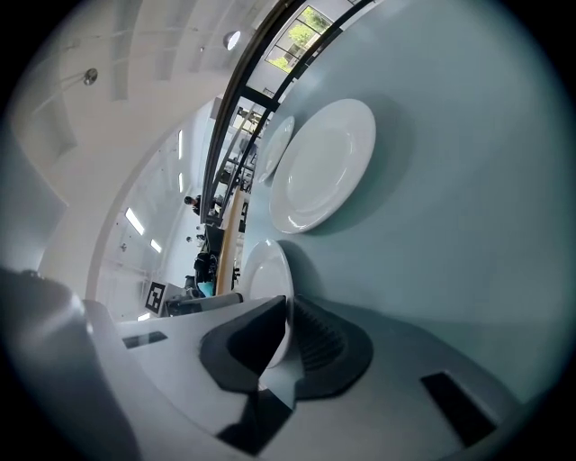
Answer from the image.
How much more remote from the camera is point (186, 145) than point (390, 139)? Answer: 386.0 cm
point (237, 296) or point (334, 169) nearer to camera Answer: point (334, 169)
From the camera's point of view, how much farther is point (169, 221) than point (341, 191)? Answer: 490.8 cm
Measure how far point (400, 164) and point (237, 296) are from each other. Answer: 24.0 cm
Less than 2.6 cm between the lens and point (400, 164)? Yes or no? Answer: no
